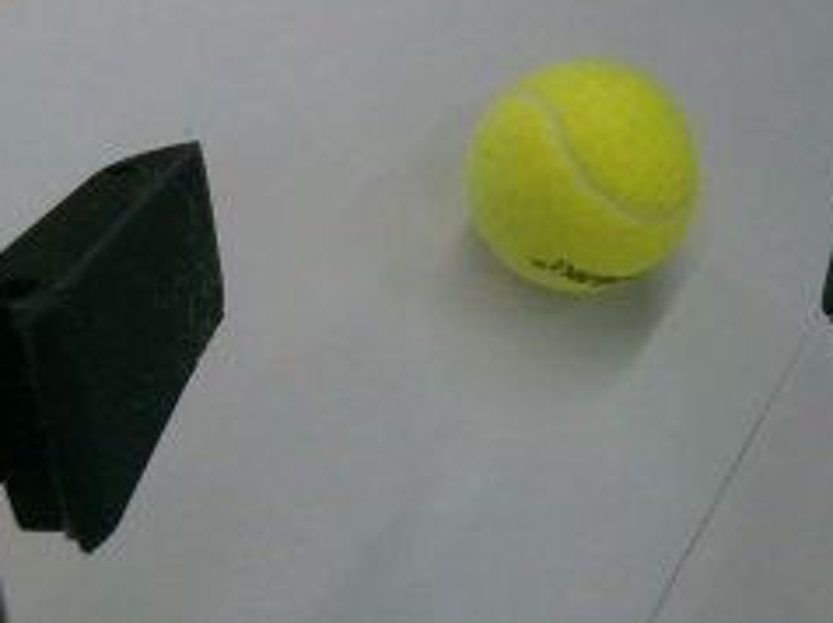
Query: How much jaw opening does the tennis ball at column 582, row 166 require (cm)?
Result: 6.1
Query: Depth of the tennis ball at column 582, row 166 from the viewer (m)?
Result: 0.189
